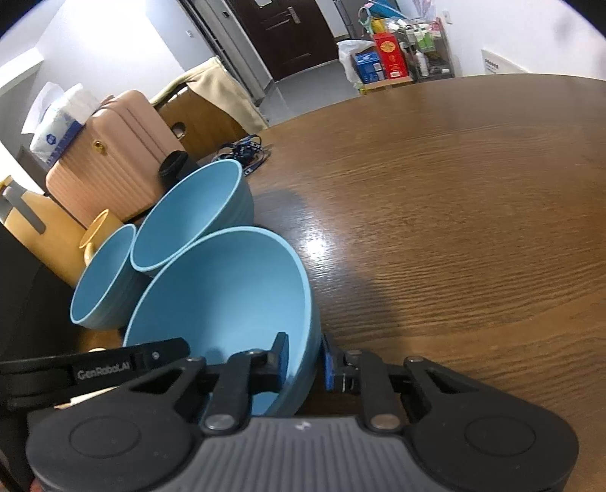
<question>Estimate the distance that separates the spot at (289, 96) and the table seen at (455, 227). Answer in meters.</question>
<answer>3.727</answer>
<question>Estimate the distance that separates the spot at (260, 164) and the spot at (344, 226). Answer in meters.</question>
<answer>0.220</answer>
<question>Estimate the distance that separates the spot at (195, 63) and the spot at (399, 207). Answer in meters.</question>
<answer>3.046</answer>
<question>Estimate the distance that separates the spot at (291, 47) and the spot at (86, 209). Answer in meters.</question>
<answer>4.514</answer>
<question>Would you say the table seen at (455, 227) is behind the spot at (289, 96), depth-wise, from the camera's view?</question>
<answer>No</answer>
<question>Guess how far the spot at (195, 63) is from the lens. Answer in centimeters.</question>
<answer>212.5</answer>
